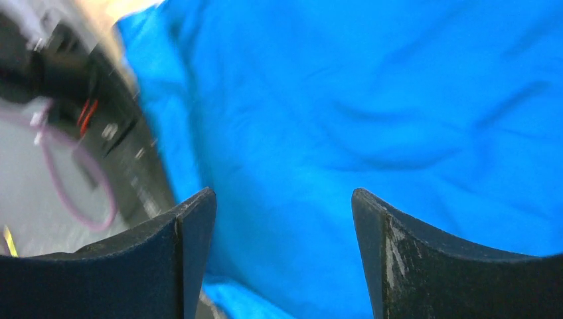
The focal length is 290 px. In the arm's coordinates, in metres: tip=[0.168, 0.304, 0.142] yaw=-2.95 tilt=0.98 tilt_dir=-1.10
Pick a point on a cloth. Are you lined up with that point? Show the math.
Cloth: pixel (315, 99)
Where the gripper would land if it went straight down: (338, 184)
Error right in the image ≈ -0.022 m
Error up in the image ≈ 0.083 m
Image right, in the arm's axes = (cos(yaw), sin(yaw)) = (cos(-2.95), sin(-2.95)) = (-0.982, -0.190)
Image up, in the arm's axes = (-sin(yaw), cos(yaw)) = (0.190, -0.982)
Move = error right × image right + error up × image up = -0.022 × (-0.982, -0.190) + 0.083 × (0.190, -0.982) = (0.037, -0.077) m
New position = tip + move = (0.168, 0.304) + (0.037, -0.077) = (0.205, 0.227) m
Distance to move = √(0.037² + (-0.077)²) = 0.085 m
Lined up (within 0.02 m)? 0.085 ≥ 0.02, so no
